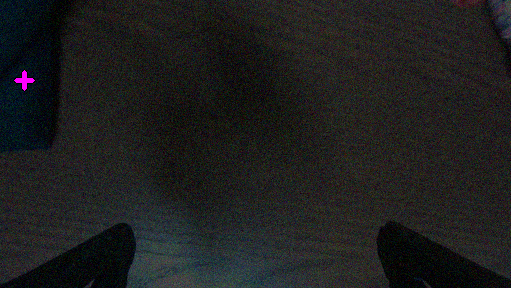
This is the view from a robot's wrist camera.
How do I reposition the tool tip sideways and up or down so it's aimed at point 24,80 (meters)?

left 0.154, up 0.036

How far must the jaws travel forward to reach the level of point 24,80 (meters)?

0.100

